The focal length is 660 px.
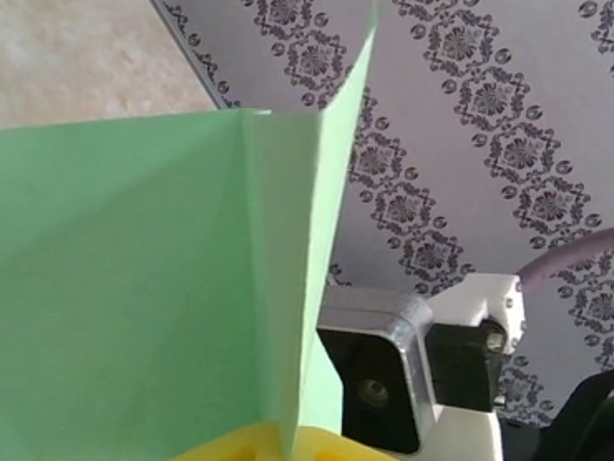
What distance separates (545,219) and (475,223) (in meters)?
0.067

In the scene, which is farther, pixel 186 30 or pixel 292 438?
pixel 186 30

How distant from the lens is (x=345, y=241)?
0.728 metres

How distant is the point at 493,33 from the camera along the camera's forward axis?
0.602 meters

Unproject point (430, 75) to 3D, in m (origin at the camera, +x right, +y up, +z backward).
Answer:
(0.119, 0.150, -0.634)

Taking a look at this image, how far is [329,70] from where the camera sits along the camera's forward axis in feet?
2.179

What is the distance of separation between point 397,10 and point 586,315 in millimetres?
363

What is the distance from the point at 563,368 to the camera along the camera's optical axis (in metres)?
0.709

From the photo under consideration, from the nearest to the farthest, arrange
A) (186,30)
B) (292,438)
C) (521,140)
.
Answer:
(292,438), (521,140), (186,30)

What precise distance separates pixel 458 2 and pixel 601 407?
18.37 inches

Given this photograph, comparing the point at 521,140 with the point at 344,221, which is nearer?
the point at 521,140

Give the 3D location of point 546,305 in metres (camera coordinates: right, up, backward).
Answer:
(0.249, -0.078, -0.690)

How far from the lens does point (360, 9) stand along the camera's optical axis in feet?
2.074

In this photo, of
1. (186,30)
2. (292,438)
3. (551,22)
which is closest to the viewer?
(292,438)

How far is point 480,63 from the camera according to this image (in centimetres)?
61.6

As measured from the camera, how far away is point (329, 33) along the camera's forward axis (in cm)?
65.1

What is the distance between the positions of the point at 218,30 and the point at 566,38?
1.120 ft

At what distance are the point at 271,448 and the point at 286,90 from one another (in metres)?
0.628

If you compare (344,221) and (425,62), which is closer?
(425,62)

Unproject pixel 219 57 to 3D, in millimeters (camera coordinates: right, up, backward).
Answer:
(-93, 185, -692)

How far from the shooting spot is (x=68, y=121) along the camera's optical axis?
45.5cm

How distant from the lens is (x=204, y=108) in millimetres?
600

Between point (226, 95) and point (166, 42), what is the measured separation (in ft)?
0.407
